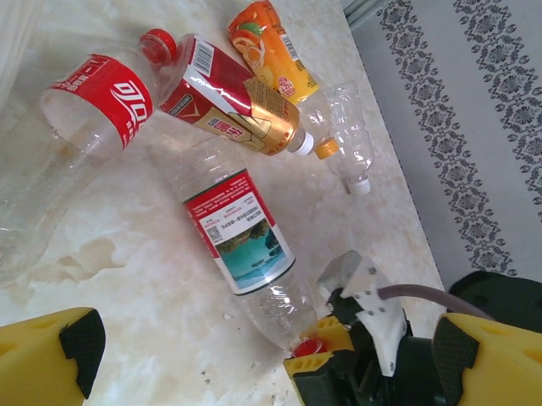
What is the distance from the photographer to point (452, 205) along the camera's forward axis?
26.50 inches

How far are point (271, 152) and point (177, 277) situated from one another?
169mm

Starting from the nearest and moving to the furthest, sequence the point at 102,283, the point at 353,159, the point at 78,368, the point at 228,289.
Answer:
1. the point at 78,368
2. the point at 102,283
3. the point at 228,289
4. the point at 353,159

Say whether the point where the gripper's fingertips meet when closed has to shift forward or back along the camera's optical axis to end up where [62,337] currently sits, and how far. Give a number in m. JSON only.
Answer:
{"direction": "back", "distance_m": 0.017}

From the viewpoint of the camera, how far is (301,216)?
41.8 cm

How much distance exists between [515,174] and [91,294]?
0.688 m

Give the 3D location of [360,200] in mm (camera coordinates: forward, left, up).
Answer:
(523, -149, 8)

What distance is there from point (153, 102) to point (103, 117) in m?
0.056

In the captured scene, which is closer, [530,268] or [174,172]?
[174,172]

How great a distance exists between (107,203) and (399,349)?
9.81 inches

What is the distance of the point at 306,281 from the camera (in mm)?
390

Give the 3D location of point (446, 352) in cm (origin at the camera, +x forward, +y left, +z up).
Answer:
(8.8, -4.8, -3.9)

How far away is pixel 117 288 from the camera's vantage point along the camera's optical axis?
0.252 m

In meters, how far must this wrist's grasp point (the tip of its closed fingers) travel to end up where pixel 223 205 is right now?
0.173

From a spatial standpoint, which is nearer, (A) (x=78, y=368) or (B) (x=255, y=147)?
(A) (x=78, y=368)

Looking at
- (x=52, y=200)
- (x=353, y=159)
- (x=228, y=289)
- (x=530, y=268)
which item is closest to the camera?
(x=52, y=200)

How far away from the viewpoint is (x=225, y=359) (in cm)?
29.5

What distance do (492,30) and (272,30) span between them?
1.507 ft

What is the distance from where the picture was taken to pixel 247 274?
26.6 cm

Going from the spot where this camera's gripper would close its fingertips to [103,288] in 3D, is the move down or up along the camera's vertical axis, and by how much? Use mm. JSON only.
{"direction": "down", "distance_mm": 27}

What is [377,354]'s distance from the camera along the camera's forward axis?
9.52 inches

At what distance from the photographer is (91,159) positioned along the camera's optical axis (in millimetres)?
233

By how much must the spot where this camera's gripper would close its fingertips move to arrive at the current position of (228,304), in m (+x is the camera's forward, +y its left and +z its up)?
(0.219, 0.036, -0.058)

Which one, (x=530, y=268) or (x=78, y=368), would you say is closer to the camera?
(x=78, y=368)

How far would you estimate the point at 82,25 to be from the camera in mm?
295

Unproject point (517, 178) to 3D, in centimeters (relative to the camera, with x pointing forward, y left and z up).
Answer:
(59.2, -45.4, 5.0)

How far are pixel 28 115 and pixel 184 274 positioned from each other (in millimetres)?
166
